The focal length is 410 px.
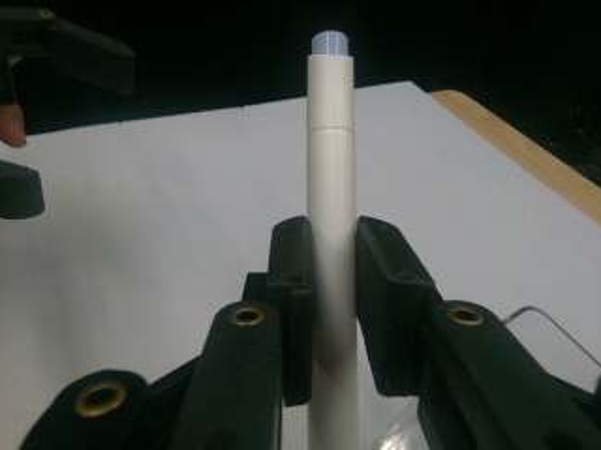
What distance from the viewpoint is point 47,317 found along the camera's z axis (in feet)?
0.81

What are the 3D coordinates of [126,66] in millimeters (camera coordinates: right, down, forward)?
(-89, -82, 206)

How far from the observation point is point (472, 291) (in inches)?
12.60

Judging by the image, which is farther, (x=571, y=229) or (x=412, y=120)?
(x=412, y=120)

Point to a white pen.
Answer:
(333, 188)

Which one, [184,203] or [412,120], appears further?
[412,120]

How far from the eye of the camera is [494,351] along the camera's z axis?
6.0 centimetres

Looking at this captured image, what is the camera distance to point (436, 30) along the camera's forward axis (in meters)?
1.35

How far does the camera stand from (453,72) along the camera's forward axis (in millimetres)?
1484

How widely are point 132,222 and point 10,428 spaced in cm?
15.4

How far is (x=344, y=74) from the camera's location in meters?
0.09

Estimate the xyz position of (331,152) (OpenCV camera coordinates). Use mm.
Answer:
(7, -16, 92)

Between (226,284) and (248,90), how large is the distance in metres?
0.35

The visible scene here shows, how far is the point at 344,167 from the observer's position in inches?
3.62

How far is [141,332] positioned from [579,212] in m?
0.42

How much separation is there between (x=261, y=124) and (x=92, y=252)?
0.23 m

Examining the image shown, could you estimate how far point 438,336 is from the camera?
65 millimetres

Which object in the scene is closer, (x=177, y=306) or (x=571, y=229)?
(x=177, y=306)
